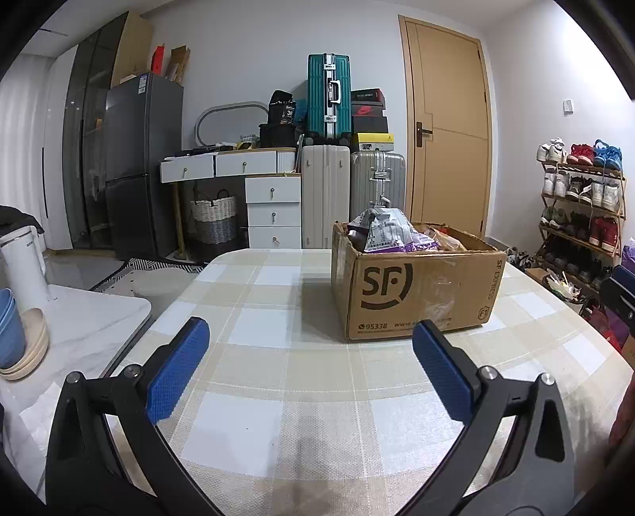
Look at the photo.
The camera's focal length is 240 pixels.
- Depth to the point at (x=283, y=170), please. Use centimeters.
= 185.1
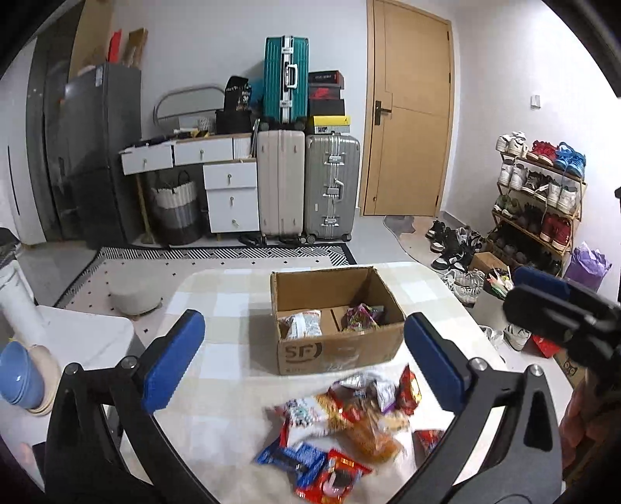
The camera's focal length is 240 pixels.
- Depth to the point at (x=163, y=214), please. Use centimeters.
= 185.6
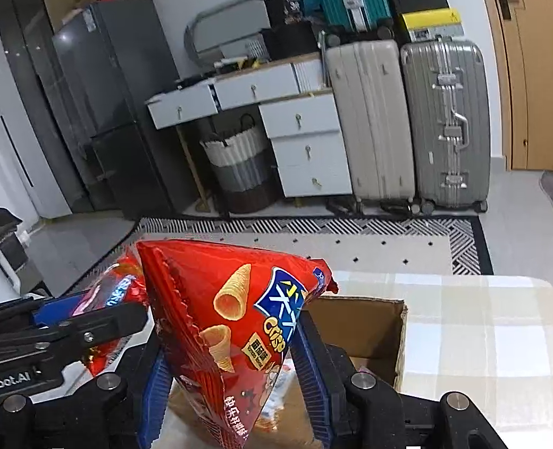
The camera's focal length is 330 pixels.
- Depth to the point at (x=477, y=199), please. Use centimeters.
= 136.1
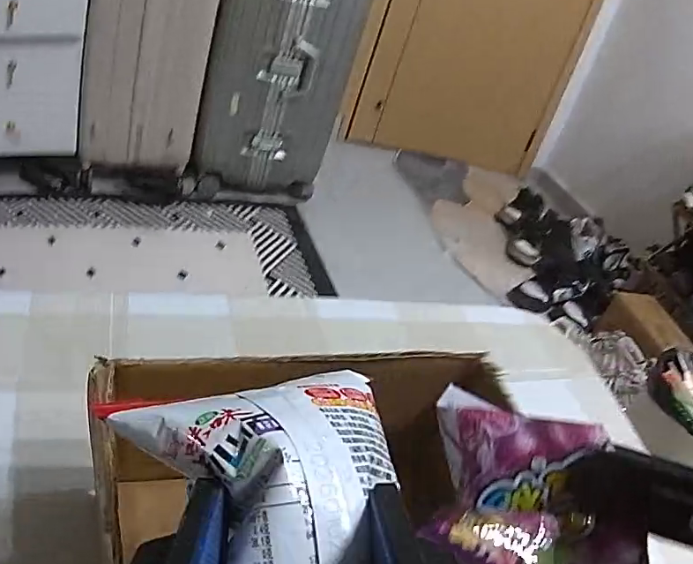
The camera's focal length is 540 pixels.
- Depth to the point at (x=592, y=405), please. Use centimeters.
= 57.5
